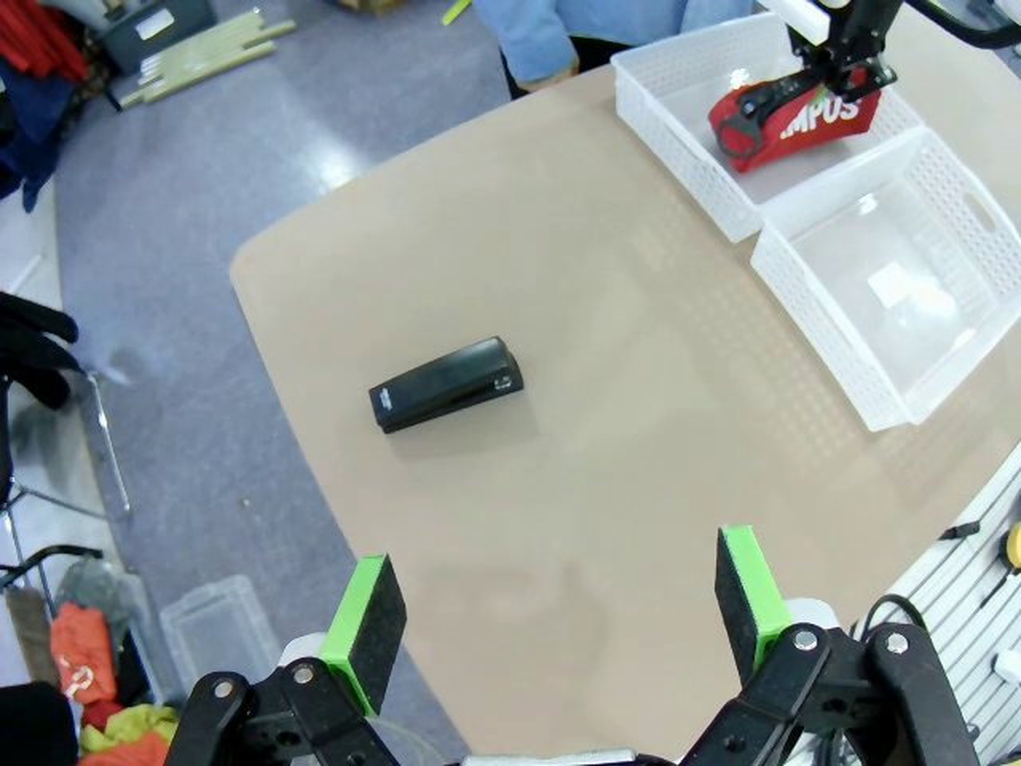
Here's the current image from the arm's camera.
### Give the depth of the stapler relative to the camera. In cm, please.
Roughly 43.0 cm.

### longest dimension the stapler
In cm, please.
Roughly 11.5 cm.

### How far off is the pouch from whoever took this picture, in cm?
Roughly 47.2 cm.

